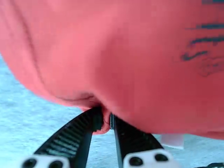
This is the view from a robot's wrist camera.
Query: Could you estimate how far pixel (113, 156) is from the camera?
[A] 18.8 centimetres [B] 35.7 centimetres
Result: [A]
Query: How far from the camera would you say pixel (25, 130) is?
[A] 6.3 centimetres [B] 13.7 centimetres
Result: [B]
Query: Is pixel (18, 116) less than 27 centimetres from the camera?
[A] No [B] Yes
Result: [B]
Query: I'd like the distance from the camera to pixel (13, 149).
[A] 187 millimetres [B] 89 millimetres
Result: [A]
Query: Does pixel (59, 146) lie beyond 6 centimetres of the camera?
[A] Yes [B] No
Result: [A]
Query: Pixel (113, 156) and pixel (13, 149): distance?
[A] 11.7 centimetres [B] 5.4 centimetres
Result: [A]
